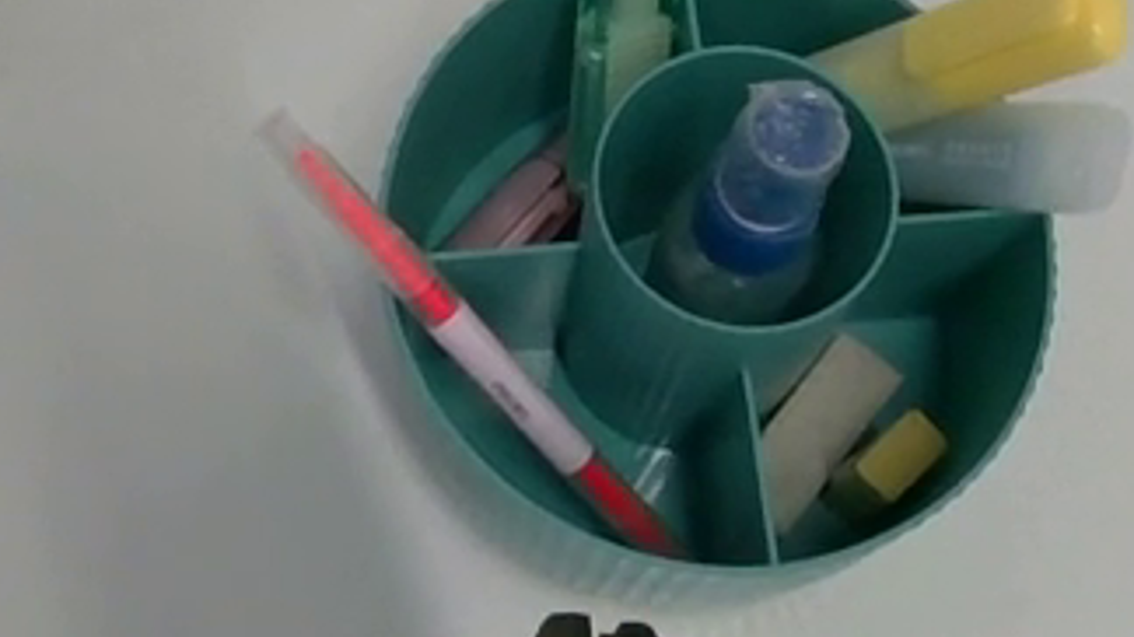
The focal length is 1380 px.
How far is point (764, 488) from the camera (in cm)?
28.2
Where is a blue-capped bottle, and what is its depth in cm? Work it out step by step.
Location: (740, 253)
Endpoints: (707, 175), (817, 230)
Apparent size = sqrt((817 - 707)^2 + (230 - 175)^2) = 123 px
Actual size: about 2.2 cm
Distance from the camera = focal length * actual size / apparent size = 1380 * 2.2 / 123 = 24.7 cm
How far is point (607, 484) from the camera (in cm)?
31.3
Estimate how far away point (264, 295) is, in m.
0.380
